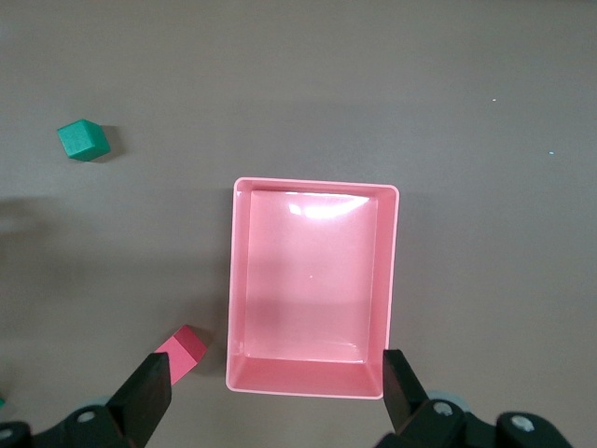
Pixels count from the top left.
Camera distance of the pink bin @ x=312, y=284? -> 0.625 m
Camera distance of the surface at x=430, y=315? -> 0.624 m
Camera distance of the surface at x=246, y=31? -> 0.604 m
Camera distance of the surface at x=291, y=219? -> 0.620 m
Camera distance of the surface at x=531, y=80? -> 0.598 m
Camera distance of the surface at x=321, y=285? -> 0.624 m
